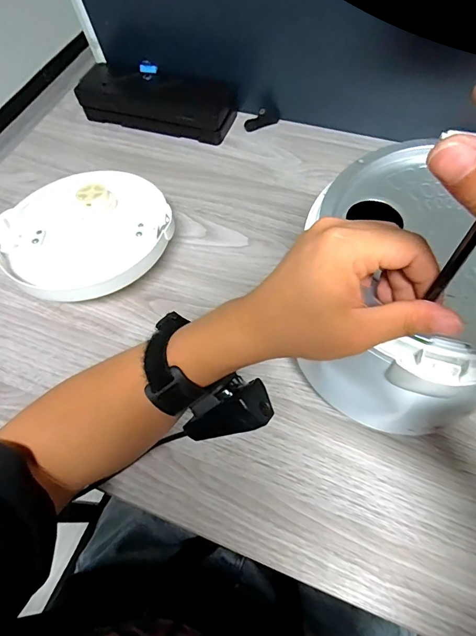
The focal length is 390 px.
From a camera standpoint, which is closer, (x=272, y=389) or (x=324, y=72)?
(x=272, y=389)

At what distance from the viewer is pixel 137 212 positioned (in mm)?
496

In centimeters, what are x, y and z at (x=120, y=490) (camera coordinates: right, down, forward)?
(-11.4, 16.7, 38.0)

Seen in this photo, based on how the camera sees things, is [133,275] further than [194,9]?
No

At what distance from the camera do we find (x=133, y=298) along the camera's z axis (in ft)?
1.567

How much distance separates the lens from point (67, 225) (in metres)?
0.496

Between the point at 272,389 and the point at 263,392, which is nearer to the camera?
the point at 263,392

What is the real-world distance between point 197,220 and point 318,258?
0.365 meters

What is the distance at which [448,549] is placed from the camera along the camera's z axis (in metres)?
0.342

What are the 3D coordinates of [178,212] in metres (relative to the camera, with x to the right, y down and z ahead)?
(-0.083, -0.145, 0.541)

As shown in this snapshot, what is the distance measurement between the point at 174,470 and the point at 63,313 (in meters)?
0.236

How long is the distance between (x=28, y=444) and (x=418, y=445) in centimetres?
35.0

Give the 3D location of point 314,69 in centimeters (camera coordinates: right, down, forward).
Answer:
(13.0, -42.3, 66.8)

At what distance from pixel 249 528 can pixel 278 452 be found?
73 mm

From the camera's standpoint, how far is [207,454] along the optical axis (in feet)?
1.288

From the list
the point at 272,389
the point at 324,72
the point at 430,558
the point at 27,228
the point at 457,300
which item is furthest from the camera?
the point at 324,72

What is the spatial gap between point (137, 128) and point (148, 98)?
0.168 ft

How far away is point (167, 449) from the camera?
0.398m

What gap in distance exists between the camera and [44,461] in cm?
28.8

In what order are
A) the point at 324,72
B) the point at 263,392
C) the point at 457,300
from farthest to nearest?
the point at 324,72
the point at 263,392
the point at 457,300

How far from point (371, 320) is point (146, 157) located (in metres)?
0.527

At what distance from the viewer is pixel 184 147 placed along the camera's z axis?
24.71 inches

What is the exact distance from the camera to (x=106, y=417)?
279 mm
